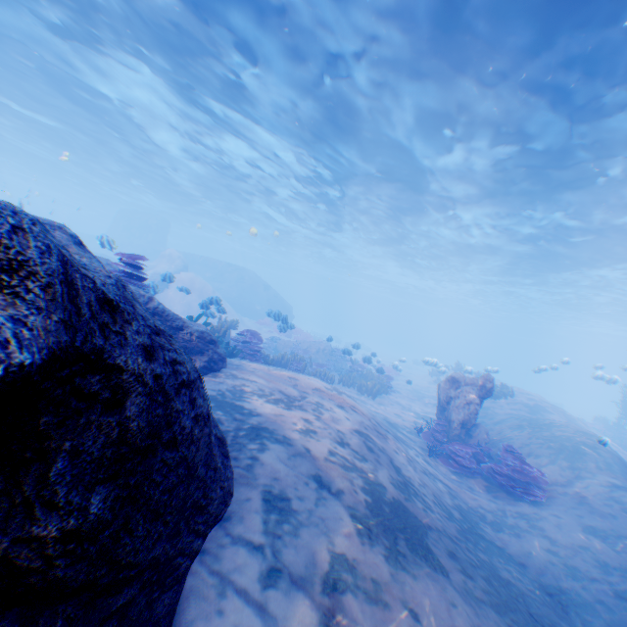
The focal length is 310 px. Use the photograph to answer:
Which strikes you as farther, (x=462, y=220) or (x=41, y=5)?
(x=462, y=220)

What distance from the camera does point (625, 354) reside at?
72938mm

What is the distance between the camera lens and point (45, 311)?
42.5 inches

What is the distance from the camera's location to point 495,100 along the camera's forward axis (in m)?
11.5

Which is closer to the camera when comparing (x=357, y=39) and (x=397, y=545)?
(x=397, y=545)

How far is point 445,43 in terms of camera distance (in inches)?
387

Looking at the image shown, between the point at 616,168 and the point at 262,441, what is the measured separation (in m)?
18.0

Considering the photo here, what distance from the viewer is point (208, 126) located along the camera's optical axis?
18938 mm

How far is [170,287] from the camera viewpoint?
2425 centimetres

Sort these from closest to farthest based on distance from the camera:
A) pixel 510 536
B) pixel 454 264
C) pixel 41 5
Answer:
1. pixel 510 536
2. pixel 41 5
3. pixel 454 264

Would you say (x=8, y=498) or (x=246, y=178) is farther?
(x=246, y=178)

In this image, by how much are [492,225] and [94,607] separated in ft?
85.5

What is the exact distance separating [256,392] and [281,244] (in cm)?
4565

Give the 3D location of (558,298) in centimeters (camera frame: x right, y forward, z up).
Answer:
(2953, 3772, 183)

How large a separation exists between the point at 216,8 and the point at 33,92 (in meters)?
18.3

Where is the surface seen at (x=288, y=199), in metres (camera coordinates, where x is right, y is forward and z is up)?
(-2.24, 28.06, 10.22)

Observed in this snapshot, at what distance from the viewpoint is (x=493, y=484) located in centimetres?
877

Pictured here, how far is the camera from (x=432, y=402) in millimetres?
19000

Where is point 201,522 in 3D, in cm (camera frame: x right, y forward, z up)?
(-74, 207, -138)

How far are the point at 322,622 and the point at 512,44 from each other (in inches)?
542

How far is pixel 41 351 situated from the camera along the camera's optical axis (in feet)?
3.26

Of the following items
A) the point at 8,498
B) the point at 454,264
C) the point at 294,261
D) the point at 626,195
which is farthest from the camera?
the point at 294,261

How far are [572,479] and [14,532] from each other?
38.4 ft
